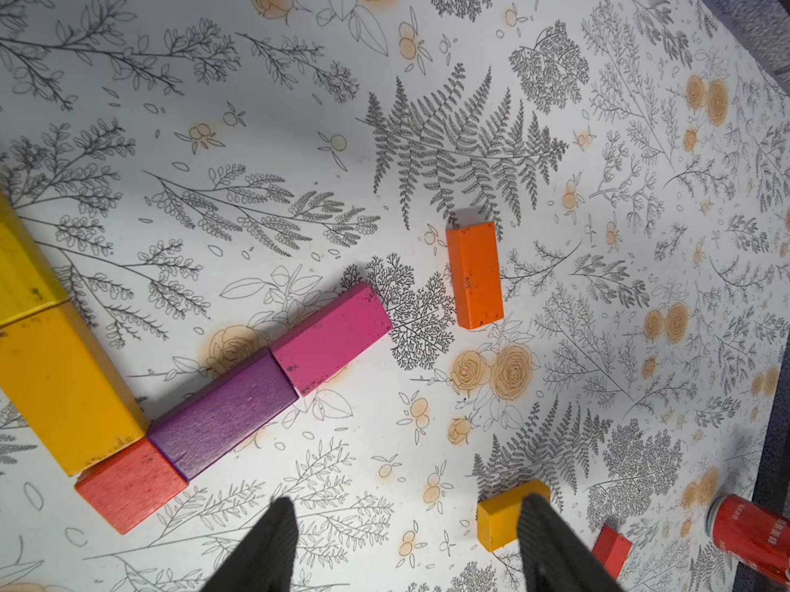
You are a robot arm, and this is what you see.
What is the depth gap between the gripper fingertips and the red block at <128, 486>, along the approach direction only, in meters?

0.046 m

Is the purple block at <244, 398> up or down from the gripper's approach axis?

down

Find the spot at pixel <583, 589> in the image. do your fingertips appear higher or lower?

higher

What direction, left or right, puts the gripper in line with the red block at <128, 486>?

left

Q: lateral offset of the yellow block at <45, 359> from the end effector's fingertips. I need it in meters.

left by 0.138 m

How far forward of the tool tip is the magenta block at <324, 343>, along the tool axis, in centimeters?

9.9 cm

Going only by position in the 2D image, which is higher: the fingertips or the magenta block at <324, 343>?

the magenta block at <324, 343>

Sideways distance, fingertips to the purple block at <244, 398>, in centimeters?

left by 7.6 cm

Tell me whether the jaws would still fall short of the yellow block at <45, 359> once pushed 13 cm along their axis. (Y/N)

N

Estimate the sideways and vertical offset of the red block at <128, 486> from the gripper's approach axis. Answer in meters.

left by 0.119 m and down by 0.049 m

